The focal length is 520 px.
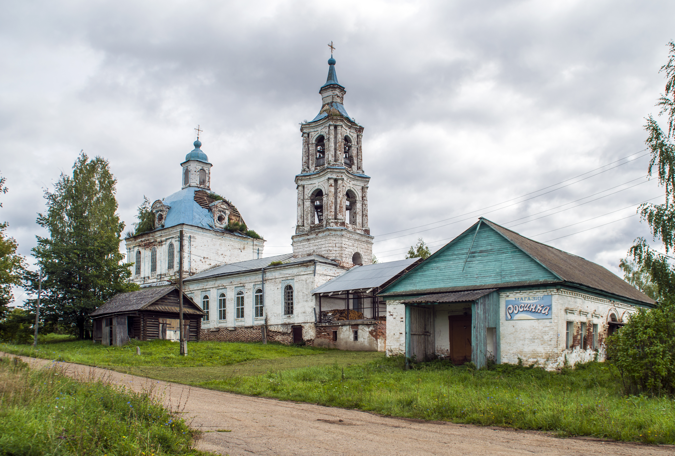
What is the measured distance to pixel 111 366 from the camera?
1883 cm

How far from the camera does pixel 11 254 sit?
97.4 ft

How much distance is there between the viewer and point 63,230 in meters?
35.5

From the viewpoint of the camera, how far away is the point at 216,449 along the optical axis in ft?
24.0

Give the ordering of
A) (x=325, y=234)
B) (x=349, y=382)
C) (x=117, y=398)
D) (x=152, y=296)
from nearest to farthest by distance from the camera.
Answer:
1. (x=117, y=398)
2. (x=349, y=382)
3. (x=152, y=296)
4. (x=325, y=234)

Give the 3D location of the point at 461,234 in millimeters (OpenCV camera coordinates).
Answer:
(4823, 252, 20188)

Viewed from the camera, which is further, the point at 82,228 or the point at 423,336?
the point at 82,228

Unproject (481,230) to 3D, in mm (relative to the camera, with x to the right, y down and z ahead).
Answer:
(5536, 97, 19875)

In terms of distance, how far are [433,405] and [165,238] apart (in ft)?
124

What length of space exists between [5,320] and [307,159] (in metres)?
22.5

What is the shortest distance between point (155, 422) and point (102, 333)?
27.4 meters

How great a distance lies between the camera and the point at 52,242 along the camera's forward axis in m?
34.1

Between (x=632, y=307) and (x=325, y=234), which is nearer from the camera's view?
(x=632, y=307)

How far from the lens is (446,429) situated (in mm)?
9273

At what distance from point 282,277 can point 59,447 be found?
28.9 metres

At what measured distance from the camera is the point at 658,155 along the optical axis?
19641mm

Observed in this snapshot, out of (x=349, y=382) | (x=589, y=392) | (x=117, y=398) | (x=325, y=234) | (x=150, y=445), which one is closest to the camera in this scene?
(x=150, y=445)

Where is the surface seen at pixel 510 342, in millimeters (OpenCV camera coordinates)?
(5823, 3840, 17406)

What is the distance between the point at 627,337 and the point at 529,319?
16.2ft

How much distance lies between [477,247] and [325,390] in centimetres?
937

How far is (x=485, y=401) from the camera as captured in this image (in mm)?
10547

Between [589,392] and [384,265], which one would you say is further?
[384,265]

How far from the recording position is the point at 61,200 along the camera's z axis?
36.1 m
